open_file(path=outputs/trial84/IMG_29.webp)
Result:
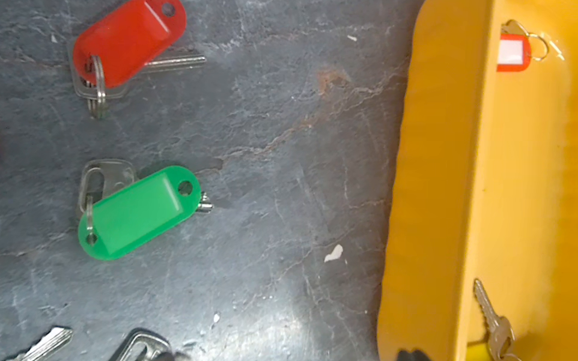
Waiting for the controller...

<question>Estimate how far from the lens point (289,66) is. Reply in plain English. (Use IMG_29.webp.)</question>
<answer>From the lens, point (289,66) is about 0.192 m away.</answer>
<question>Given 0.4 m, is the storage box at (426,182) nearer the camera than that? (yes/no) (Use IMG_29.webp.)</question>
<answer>Yes.</answer>
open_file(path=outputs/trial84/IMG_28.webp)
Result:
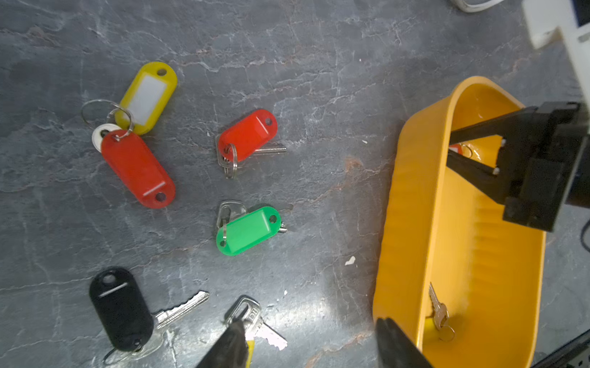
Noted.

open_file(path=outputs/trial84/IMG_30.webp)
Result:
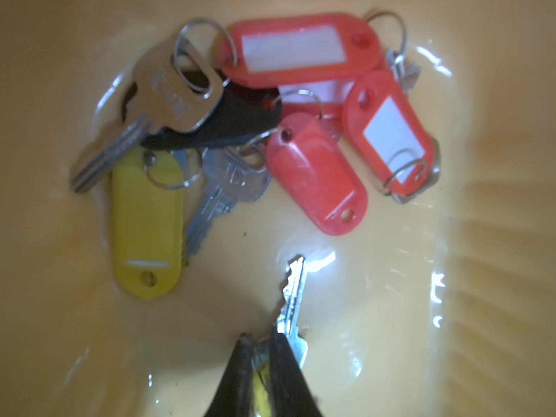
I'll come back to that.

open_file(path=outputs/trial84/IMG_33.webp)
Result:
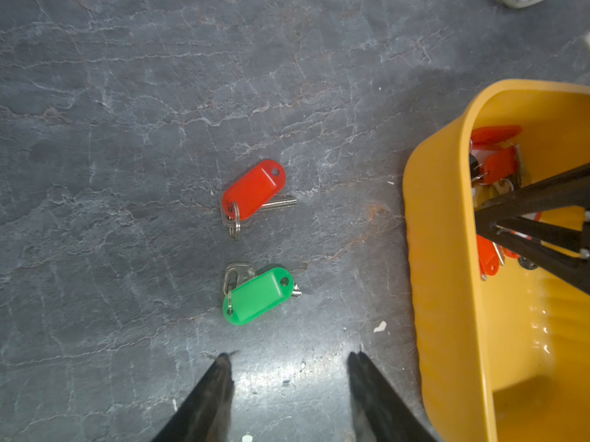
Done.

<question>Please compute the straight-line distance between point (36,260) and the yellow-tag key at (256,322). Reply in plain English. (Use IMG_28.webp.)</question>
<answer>As the crow flies, point (36,260) to the yellow-tag key at (256,322) is 0.133 m.</answer>
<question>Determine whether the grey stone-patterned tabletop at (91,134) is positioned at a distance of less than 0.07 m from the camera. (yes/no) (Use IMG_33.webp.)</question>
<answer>No.</answer>
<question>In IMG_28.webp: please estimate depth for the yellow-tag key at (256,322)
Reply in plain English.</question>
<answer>The camera is separated from the yellow-tag key at (256,322) by 0.180 m.</answer>
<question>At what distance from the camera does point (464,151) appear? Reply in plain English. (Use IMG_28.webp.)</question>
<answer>The camera sees point (464,151) at a depth of 0.271 m.</answer>
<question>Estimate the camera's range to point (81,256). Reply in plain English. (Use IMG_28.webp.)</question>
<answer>Seen from the camera, point (81,256) lies at a depth of 0.147 m.</answer>
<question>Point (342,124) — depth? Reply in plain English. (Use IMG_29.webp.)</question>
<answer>The distance from the camera to point (342,124) comes out to 0.207 m.</answer>
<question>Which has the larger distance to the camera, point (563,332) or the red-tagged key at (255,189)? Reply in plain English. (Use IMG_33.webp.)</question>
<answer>Checking point (563,332) against the red-tagged key at (255,189), the farther from the camera turns out to be point (563,332).</answer>
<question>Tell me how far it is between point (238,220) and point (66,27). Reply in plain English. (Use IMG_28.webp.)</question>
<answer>Straight-line distance, point (238,220) to point (66,27): 0.143 m.</answer>
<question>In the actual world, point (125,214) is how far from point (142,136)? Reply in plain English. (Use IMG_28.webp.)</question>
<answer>The distance separating point (125,214) and point (142,136) is roughly 0.047 m.</answer>
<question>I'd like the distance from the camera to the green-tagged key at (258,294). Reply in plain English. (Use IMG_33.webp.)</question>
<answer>The green-tagged key at (258,294) appears at a camera distance of 0.161 m.</answer>
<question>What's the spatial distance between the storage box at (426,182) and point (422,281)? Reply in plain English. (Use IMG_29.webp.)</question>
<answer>distance from the storage box at (426,182) to point (422,281) is roughly 0.041 m</answer>
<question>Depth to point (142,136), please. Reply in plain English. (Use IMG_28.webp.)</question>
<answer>The range from the camera to point (142,136) is 0.161 m.</answer>
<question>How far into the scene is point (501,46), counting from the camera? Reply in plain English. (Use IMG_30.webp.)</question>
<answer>Point (501,46) has a depth from the camera of 0.079 m.</answer>
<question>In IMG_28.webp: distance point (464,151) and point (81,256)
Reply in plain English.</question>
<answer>Point (464,151) and point (81,256) are 0.353 m apart.</answer>
